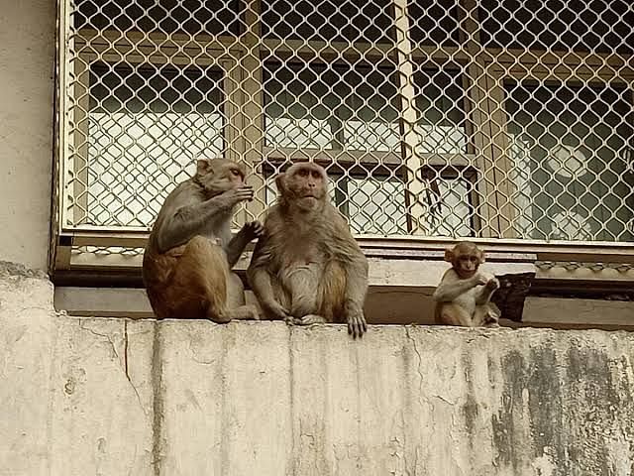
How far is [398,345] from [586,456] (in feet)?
3.24

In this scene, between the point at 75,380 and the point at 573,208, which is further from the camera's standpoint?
the point at 573,208

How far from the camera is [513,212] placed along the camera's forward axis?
1048 centimetres

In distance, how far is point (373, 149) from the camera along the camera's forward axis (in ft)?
34.6

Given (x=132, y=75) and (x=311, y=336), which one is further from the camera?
(x=132, y=75)

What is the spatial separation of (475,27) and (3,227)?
3095mm

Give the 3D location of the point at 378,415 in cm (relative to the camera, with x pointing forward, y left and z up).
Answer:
(812, -28, -80)

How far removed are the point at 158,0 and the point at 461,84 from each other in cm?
189

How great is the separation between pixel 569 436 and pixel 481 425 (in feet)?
1.31

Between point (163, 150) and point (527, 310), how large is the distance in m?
2.30

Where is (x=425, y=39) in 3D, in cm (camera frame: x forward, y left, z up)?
(1085, -65, 120)

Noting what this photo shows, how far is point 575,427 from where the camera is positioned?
8188mm

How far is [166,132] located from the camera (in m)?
10.4

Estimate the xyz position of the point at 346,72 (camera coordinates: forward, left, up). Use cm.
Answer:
(1064, -17, 97)

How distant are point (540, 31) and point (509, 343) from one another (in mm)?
3390

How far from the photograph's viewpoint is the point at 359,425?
26.5 feet

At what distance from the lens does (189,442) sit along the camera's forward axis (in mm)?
7891

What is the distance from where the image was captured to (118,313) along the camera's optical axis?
33.5 ft

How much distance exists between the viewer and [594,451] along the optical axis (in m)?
8.15

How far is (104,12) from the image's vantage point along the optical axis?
1068 cm

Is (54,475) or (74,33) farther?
(74,33)
